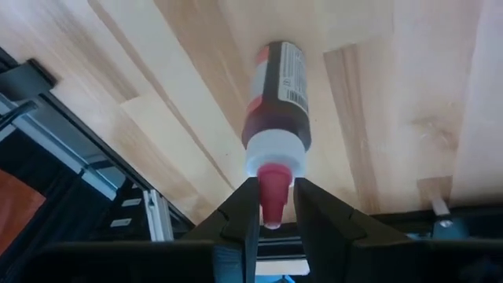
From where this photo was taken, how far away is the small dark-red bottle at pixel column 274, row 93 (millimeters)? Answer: 126 mm
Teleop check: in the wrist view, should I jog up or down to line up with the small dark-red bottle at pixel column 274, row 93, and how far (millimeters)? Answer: Up by 34 mm
